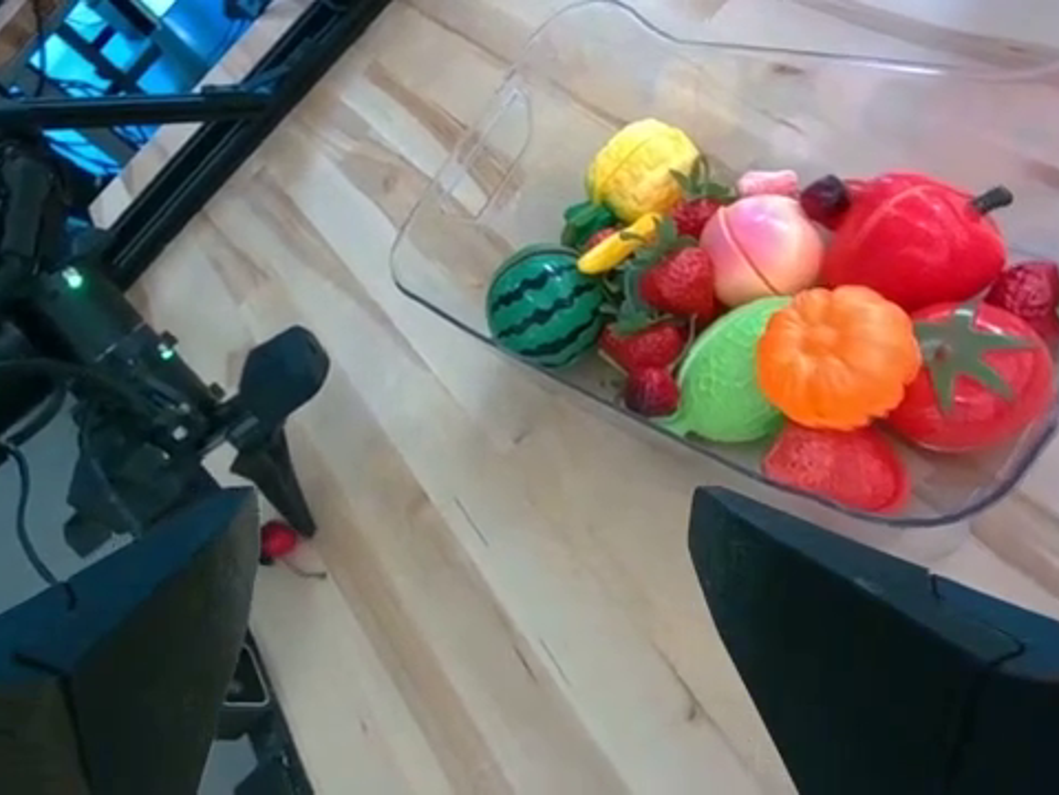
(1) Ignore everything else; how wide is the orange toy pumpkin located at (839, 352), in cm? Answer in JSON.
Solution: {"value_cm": 5.0}
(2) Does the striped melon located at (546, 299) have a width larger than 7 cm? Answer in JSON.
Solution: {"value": false}
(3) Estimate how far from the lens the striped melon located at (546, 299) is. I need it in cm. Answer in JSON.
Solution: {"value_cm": 34.7}
